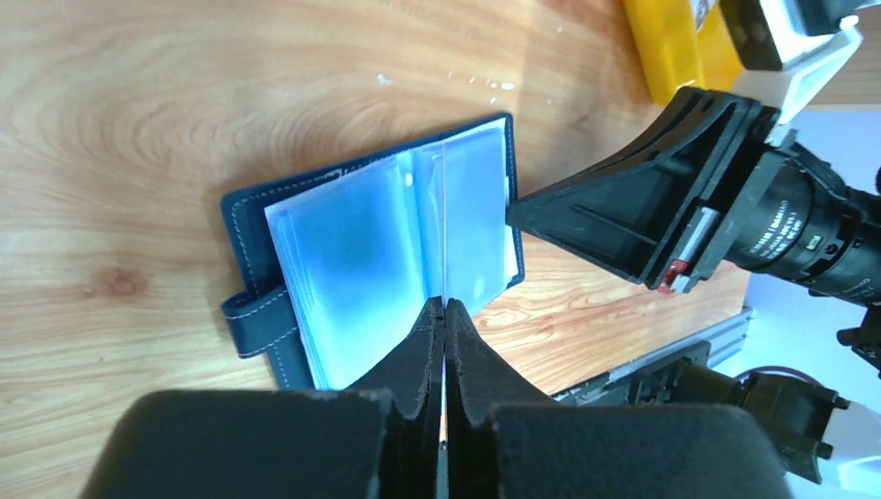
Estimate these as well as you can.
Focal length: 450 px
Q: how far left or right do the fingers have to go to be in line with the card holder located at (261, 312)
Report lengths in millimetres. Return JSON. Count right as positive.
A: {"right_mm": -68}
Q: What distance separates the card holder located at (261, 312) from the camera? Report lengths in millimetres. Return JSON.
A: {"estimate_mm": 165}
